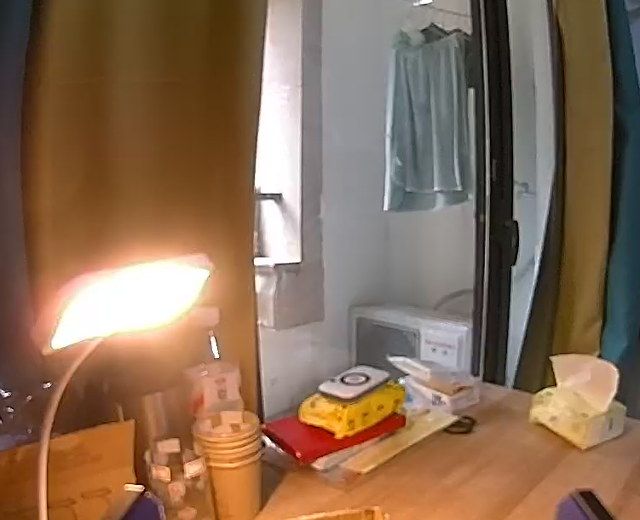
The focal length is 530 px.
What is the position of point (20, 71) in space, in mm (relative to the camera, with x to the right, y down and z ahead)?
(-273, -184, 402)

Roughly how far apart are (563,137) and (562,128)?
28 mm

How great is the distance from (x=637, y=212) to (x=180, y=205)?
1.115 metres

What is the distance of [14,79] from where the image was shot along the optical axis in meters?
0.399

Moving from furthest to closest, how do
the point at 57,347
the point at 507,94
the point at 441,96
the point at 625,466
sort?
the point at 441,96 > the point at 507,94 > the point at 625,466 > the point at 57,347

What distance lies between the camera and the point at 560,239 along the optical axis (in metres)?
1.291

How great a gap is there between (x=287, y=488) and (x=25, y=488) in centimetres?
33.1

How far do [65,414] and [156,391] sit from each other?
13.9 cm

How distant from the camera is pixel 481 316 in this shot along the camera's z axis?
136.9 centimetres

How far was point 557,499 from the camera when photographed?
1.685 ft

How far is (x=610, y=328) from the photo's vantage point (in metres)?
1.176

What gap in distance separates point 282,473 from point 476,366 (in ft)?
2.960

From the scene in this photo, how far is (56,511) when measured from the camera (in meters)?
0.374

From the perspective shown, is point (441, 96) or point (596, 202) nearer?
point (596, 202)

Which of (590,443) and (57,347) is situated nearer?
(57,347)

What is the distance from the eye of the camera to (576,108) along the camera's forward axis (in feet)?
4.070

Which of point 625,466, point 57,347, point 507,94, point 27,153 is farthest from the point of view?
point 507,94

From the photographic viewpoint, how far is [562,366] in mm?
701

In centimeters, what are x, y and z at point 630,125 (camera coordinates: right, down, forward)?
(79.5, -38.8, 117.1)

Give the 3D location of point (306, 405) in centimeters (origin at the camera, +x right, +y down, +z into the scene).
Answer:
(-2.0, 19.9, 69.9)

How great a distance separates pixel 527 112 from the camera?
158.9 cm

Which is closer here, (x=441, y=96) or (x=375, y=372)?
(x=375, y=372)

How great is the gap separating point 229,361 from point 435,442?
1.032ft
